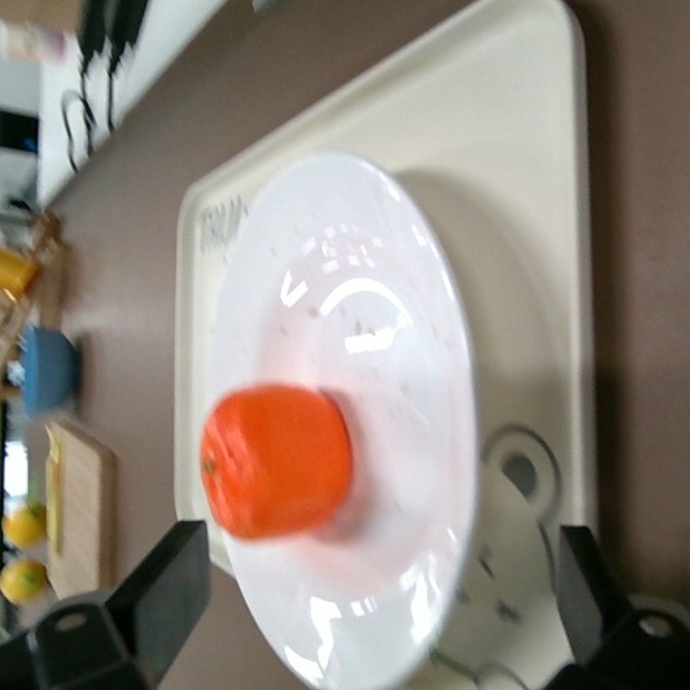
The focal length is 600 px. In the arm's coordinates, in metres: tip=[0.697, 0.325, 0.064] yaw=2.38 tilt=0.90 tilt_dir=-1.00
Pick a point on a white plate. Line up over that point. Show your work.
White plate: pixel (339, 304)
Going straight down, the gripper lands at: (481, 516)
Gap right in the picture ≈ -0.102 m
Gap up in the picture ≈ 0.075 m
Picture right, in the arm's axes = (cos(yaw), sin(yaw)) = (cos(2.38), sin(2.38)) = (-0.724, 0.690)
Picture up, in the arm's axes = (-sin(yaw), cos(yaw)) = (-0.690, -0.724)
Move = gap right × picture right + gap up × picture up = -0.102 × (-0.724, 0.690) + 0.075 × (-0.690, -0.724) = (0.022, -0.125) m
Goal = tip + move = (0.697, 0.325) + (0.022, -0.125) = (0.719, 0.200) m
Length of the move = √(0.022² + (-0.125)²) = 0.127 m
Lined up before moving (within 0.02 m)? 0.127 ≥ 0.02, so no
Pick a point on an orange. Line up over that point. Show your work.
Orange: pixel (274, 446)
Going straight down, the gripper lands at: (481, 516)
Gap right in the picture ≈ -0.102 m
Gap up in the picture ≈ 0.013 m
Picture right, in the arm's axes = (cos(yaw), sin(yaw)) = (cos(2.38), sin(2.38)) = (-0.724, 0.690)
Picture up, in the arm's axes = (-sin(yaw), cos(yaw)) = (-0.690, -0.724)
Move = gap right × picture right + gap up × picture up = -0.102 × (-0.724, 0.690) + 0.013 × (-0.690, -0.724) = (0.065, -0.080) m
Goal = tip + move = (0.697, 0.325) + (0.065, -0.080) = (0.762, 0.245) m
Length of the move = √(0.065² + (-0.080)²) = 0.103 m
Lined up before moving (within 0.02 m)? 0.103 ≥ 0.02, so no
